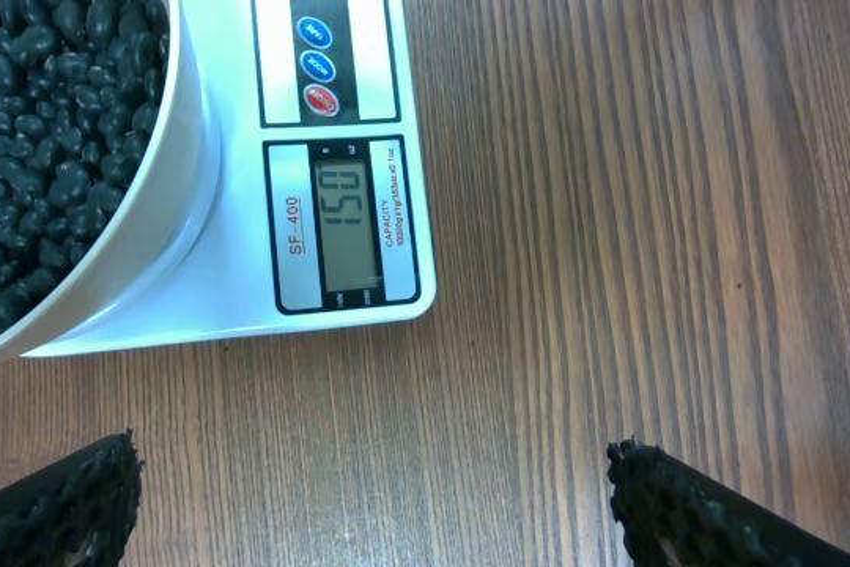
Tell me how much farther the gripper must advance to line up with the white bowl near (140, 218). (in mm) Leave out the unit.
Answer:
46
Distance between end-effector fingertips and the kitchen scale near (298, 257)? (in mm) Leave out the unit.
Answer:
115
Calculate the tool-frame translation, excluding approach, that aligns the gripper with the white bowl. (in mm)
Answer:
left 59, up 33
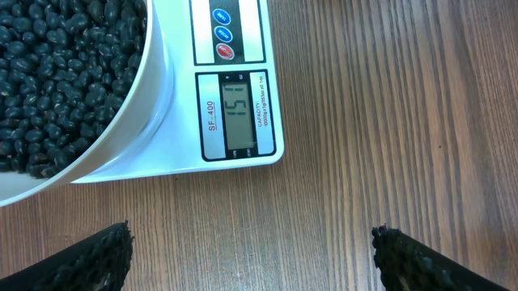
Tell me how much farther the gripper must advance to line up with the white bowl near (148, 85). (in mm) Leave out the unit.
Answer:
56
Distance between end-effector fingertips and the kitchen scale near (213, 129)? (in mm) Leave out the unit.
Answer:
116
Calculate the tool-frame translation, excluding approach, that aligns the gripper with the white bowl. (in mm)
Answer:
left 53, up 43
